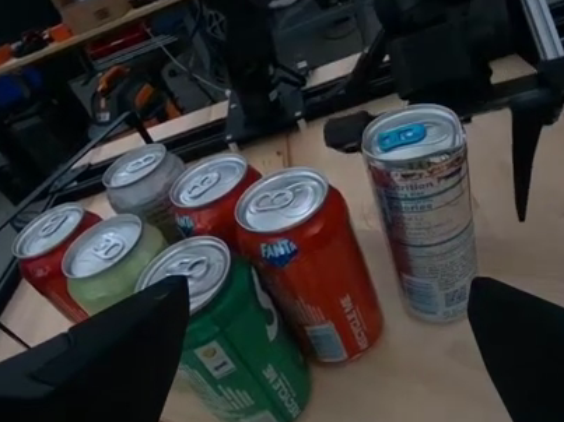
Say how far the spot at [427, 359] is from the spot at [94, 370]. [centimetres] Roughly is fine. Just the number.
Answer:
25
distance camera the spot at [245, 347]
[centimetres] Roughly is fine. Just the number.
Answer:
22
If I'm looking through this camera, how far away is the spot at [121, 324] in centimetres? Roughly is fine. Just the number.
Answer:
8
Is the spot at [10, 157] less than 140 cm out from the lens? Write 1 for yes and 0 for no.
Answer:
0
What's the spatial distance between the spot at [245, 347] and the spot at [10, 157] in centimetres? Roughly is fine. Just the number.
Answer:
311
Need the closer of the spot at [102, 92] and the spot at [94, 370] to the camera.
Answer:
spot at [94, 370]
